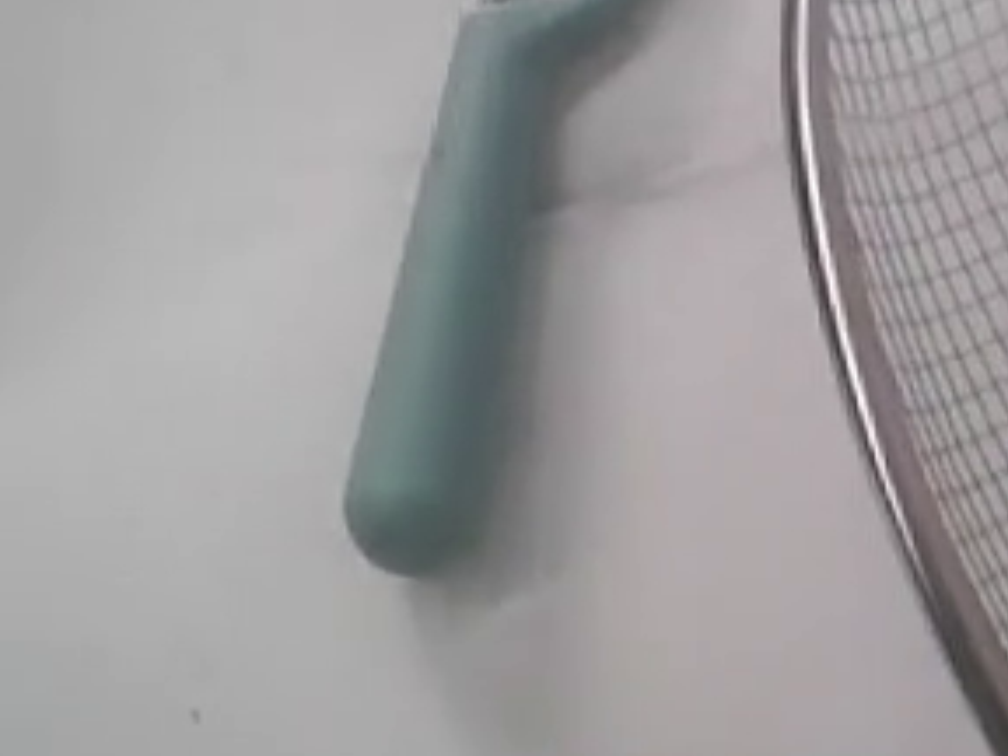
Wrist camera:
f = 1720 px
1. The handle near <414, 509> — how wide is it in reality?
Around 2.1 cm across.
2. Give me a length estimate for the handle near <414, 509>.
10.0 cm end to end.
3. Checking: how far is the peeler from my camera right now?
About 28.2 cm from the camera.
